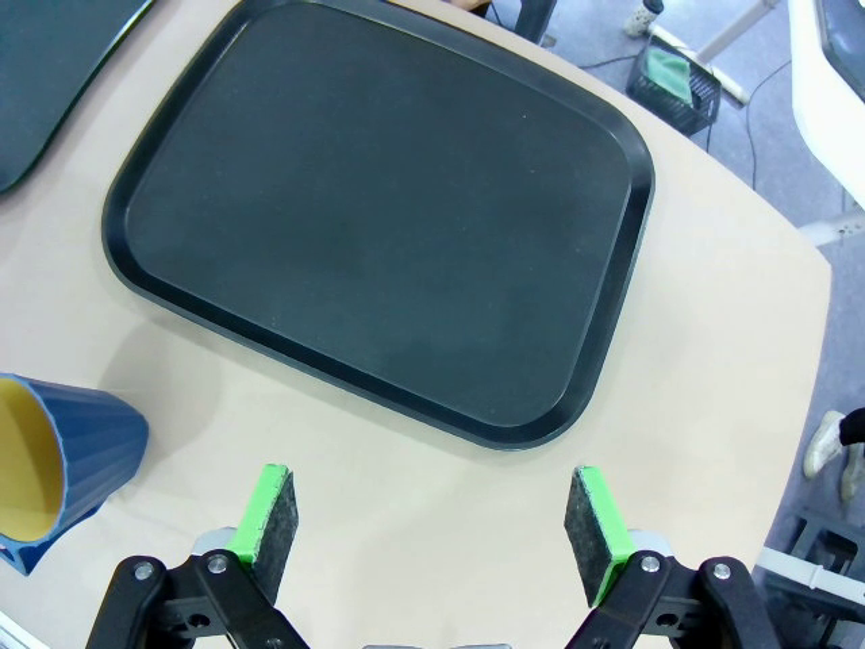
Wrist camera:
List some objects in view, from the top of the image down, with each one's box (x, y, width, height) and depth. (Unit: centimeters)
black serving tray: [104, 0, 549, 449], 31.1 cm
black plastic basket: [626, 38, 94, 97], 133.7 cm
green cloth: [645, 47, 48, 60], 130.5 cm
blue cup: [0, 373, 147, 202], 15.9 cm
white shoe: [803, 411, 42, 68], 135.5 cm

